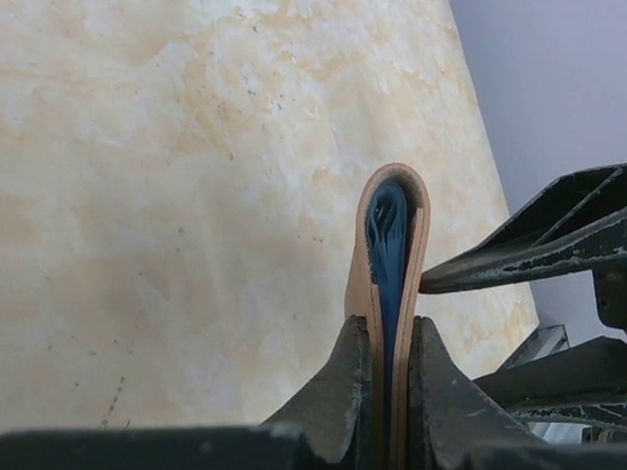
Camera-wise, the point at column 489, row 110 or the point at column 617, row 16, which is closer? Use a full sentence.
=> Of the point at column 489, row 110 and the point at column 617, row 16, nearest the camera position is the point at column 617, row 16.
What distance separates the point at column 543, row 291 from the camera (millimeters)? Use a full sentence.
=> In camera coordinates, the point at column 543, row 291 has a depth of 631 millimetres.
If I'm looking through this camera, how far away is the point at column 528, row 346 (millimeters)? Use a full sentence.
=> The distance from the camera to the point at column 528, row 346 is 525 millimetres.
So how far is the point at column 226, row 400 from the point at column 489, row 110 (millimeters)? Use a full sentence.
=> The estimated distance from the point at column 489, row 110 to the point at column 226, row 400 is 523 millimetres.
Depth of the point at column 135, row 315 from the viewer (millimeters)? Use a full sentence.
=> The picture puts the point at column 135, row 315 at a depth of 210 millimetres.
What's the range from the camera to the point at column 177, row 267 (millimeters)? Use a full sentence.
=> From the viewpoint of this photo, the point at column 177, row 267 is 230 millimetres away.
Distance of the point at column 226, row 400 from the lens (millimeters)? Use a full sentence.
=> The distance from the camera to the point at column 226, row 400 is 230 millimetres.
